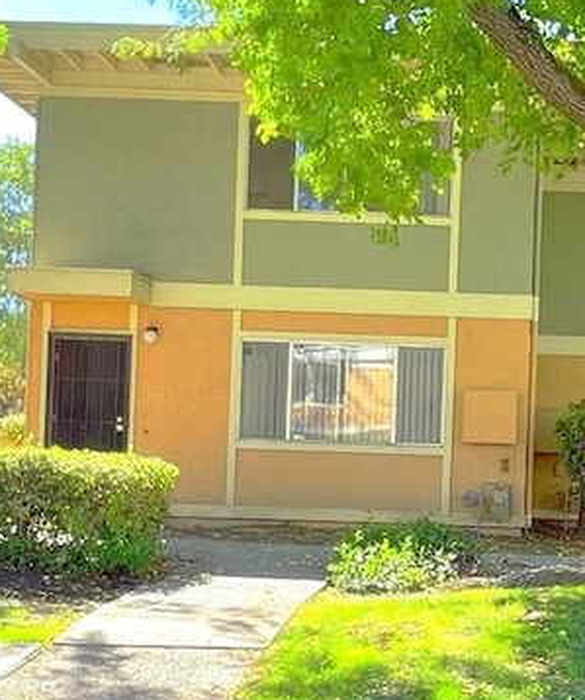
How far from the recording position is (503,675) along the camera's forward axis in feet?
20.1

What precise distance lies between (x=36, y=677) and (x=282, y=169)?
9198 millimetres

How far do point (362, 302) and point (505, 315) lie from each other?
5.94 ft

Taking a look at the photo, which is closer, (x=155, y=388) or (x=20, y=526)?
(x=20, y=526)

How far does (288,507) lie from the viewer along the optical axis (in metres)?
14.8

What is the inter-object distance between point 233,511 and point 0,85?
6191 millimetres

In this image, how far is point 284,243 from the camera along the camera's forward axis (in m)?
14.7

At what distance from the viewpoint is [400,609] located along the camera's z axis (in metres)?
8.12

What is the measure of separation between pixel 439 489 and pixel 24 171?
2837 centimetres

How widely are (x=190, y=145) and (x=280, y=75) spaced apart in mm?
6257

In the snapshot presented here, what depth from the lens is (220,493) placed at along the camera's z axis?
48.7ft

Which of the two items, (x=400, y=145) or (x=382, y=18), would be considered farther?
(x=400, y=145)

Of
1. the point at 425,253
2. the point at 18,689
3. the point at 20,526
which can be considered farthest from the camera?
the point at 425,253

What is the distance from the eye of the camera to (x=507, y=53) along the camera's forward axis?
8.28 m

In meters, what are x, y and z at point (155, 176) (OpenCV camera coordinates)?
(-1.74, -2.21, 14.72)

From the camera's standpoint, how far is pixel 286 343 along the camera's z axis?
14.8 m

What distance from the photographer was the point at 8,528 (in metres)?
9.66

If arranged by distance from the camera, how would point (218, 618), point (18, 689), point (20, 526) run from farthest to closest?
point (20, 526)
point (218, 618)
point (18, 689)

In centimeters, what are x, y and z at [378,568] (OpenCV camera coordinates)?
(70, 173, 941)

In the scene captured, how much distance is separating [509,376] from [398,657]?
8.29m

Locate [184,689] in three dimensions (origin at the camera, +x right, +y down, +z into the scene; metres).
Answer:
(-0.55, 1.76, 6.29)

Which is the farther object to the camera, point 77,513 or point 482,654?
point 77,513

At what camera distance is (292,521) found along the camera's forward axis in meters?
14.7
